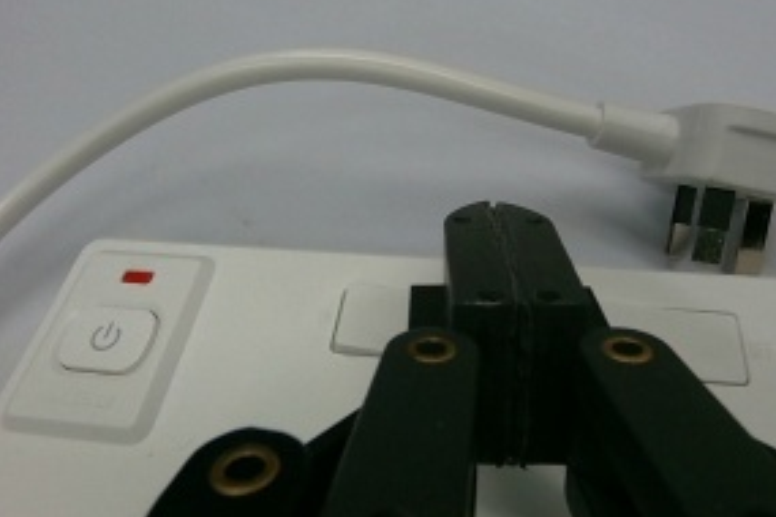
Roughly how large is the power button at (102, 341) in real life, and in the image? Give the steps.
Actual size: about 1.8 cm
Opposite edges: (63, 341), (151, 341)
Apparent size = 151 - 63 = 88 px
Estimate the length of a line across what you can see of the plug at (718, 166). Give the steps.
Actual size: about 3.5 cm
Opposite edges: (698, 259), (731, 107)
Apparent size = sqrt((731 - 698)^2 + (259 - 107)^2) = 156 px
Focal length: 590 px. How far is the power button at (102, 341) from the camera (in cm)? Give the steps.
Depth = focal length * actual size / apparent size = 590 * 1.8 / 88 = 12.1 cm
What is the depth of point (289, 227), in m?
0.159
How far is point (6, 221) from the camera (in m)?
0.143
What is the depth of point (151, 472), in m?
0.098
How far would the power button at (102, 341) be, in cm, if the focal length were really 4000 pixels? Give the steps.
Depth = focal length * actual size / apparent size = 4000 * 1.8 / 88 = 81.8 cm
